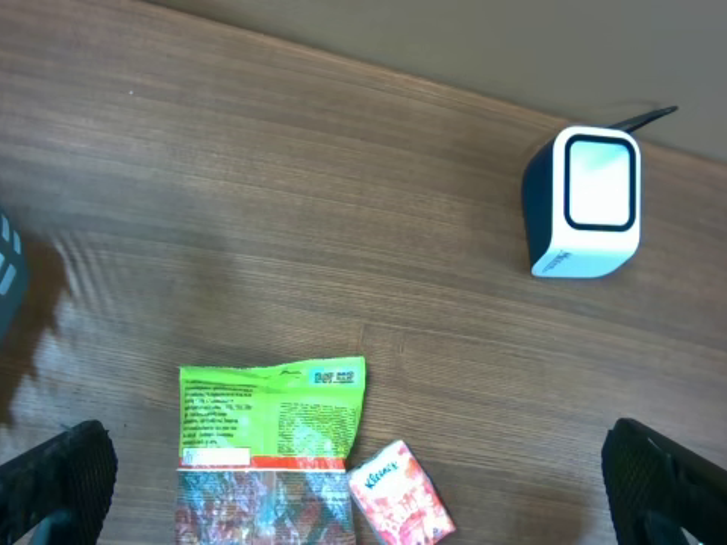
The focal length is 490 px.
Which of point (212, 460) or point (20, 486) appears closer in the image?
point (20, 486)

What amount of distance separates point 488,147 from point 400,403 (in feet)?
0.929

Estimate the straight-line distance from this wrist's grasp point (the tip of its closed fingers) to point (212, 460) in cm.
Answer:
28.8

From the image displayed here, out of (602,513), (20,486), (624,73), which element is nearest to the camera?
(20,486)

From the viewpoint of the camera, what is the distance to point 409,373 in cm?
42.1

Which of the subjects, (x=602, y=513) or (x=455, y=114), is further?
(x=455, y=114)

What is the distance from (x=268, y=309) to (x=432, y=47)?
311 millimetres

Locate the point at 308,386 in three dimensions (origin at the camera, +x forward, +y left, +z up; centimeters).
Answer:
(37.6, 4.2, -8.8)

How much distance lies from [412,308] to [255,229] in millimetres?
157

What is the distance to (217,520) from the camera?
13.14 inches

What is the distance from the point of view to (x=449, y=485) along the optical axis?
396mm

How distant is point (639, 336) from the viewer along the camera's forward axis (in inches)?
18.78

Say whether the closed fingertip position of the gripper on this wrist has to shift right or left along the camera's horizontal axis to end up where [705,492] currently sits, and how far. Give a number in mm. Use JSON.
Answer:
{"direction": "right", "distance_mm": 49}

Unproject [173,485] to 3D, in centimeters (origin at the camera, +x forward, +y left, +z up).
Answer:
(35.7, 13.9, -15.6)

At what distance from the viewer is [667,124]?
54.2 centimetres

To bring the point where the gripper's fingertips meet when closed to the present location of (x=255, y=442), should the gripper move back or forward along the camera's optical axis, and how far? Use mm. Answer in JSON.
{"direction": "forward", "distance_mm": 257}

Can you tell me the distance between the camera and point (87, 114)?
0.444 meters

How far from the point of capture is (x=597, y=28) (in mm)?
444

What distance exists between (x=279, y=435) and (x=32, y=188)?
0.970 ft

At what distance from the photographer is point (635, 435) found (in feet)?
0.278

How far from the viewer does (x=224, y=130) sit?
1.528 feet

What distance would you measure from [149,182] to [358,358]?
24.1 cm

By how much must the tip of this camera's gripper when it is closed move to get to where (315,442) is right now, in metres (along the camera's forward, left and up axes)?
(0.265, 0.033, -0.091)

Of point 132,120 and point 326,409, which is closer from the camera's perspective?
point 326,409

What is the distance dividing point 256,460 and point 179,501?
6.6 cm

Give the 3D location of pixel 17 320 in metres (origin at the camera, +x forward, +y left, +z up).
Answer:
(0.374, 0.268, -0.037)

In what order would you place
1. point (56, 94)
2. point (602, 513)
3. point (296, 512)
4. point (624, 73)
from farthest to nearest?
point (624, 73) > point (56, 94) > point (602, 513) > point (296, 512)
